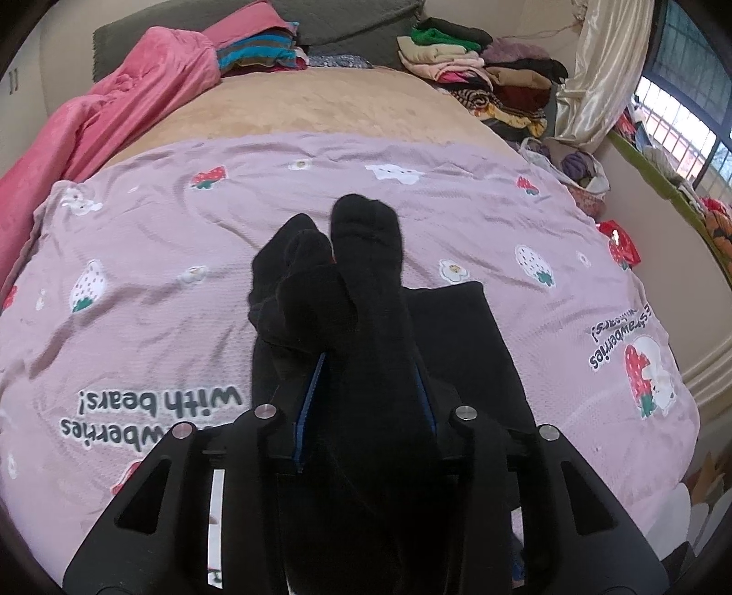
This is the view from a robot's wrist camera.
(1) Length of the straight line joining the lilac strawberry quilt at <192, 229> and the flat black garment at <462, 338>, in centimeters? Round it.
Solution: Best guess: 32 cm.
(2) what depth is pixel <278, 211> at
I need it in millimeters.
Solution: I'd say 322 mm.
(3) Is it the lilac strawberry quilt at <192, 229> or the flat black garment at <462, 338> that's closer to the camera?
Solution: the flat black garment
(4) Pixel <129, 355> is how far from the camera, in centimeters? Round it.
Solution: Somewhere near 18 cm.
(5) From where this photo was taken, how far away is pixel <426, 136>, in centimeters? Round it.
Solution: Close to 60 cm.
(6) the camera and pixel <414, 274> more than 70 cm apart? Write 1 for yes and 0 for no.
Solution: 0
